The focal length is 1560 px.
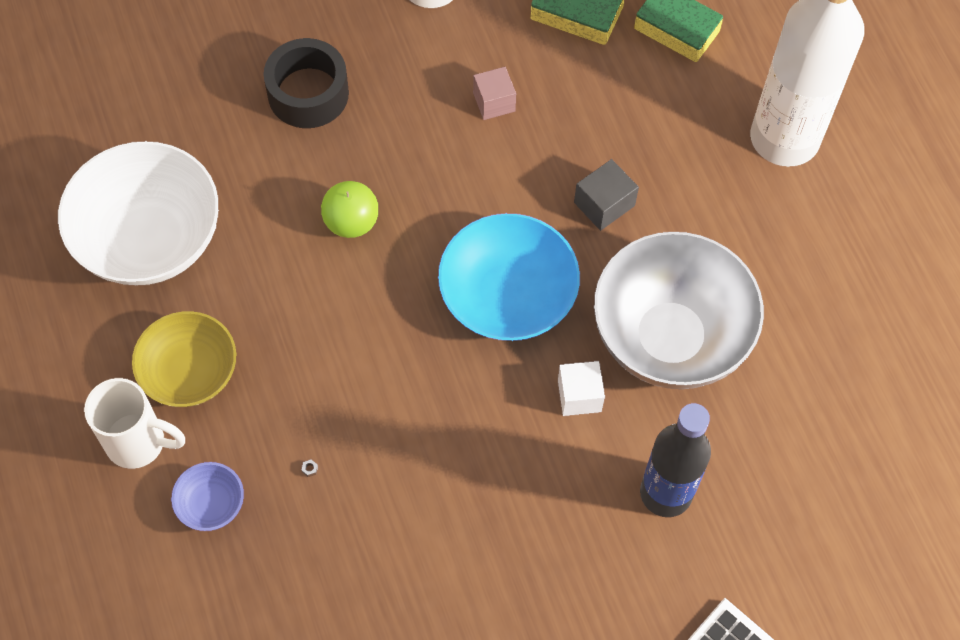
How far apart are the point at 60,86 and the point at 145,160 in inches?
7.37

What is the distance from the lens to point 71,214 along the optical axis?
6.074 ft

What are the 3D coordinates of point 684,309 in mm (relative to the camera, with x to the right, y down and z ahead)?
(242, -12, 1854)

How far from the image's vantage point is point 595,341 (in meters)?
1.84

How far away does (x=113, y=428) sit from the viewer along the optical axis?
178.2 cm

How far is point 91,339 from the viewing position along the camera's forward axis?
6.014ft

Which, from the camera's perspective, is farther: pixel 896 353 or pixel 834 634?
pixel 896 353

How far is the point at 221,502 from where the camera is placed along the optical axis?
1.75 m

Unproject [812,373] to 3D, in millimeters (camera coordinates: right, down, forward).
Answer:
(388, 62, 1825)

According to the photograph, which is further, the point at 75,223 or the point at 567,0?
the point at 567,0

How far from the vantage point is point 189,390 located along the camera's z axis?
5.916 ft

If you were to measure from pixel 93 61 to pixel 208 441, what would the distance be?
0.55 meters

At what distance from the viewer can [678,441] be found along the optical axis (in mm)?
1585

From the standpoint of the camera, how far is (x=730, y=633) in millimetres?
1682

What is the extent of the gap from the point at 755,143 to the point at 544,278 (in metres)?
0.33

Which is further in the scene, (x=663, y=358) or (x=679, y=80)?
(x=679, y=80)

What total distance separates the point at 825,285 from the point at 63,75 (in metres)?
0.99

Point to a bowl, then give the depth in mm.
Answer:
[184,359], 1819 mm

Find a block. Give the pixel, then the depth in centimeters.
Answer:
(606,194), 186.7 centimeters
